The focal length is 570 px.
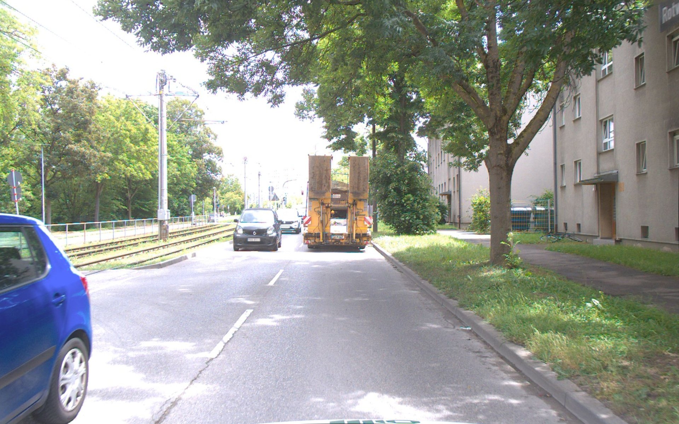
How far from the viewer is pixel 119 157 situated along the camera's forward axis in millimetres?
52261

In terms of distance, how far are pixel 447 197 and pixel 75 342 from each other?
140 feet

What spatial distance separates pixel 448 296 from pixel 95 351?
6.40 metres

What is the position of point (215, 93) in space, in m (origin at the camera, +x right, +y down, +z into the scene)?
(-3.06, -2.59, 13.52)

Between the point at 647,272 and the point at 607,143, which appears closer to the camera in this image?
the point at 647,272

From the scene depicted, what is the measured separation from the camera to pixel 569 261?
15.5m

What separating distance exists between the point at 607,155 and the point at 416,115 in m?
13.9

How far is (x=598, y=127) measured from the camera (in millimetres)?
22937

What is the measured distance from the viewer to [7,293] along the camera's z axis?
3400 millimetres

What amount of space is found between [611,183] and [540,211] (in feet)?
28.0

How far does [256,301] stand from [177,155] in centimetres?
6619

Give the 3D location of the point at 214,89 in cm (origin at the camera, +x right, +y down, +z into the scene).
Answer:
(-305, -266, 1341)

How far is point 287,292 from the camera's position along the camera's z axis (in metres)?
10.9

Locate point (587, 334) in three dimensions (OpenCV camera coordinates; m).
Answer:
(2.55, 1.26, 6.01)

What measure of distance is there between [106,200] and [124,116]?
8357mm

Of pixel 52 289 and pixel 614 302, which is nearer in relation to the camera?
pixel 52 289

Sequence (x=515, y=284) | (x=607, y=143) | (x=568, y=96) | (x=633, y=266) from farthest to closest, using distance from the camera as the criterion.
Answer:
(x=607, y=143)
(x=633, y=266)
(x=568, y=96)
(x=515, y=284)

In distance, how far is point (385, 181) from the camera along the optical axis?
1176 inches

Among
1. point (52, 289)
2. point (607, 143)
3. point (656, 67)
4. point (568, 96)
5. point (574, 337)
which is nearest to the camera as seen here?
point (52, 289)

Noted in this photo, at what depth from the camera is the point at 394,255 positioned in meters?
18.0

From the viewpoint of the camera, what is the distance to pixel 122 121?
1974 inches

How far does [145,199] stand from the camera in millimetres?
67613

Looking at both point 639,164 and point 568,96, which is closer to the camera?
point 568,96
